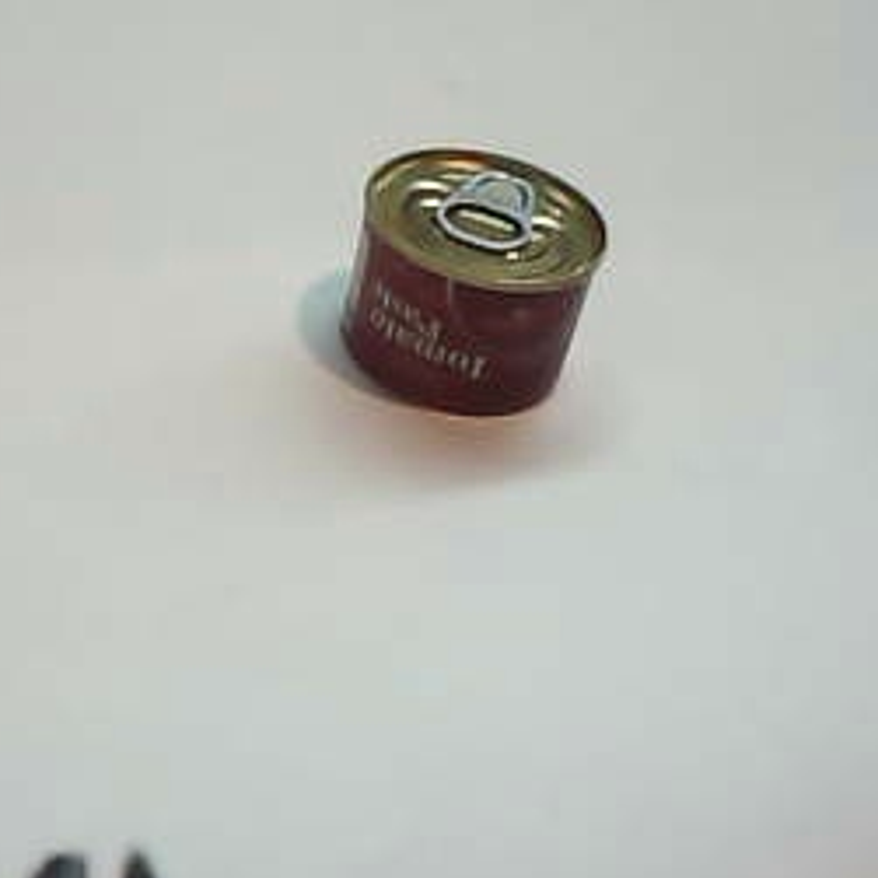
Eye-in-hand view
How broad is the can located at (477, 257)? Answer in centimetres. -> Probably around 4.9 cm.
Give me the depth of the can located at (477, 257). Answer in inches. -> About 13.2 in.
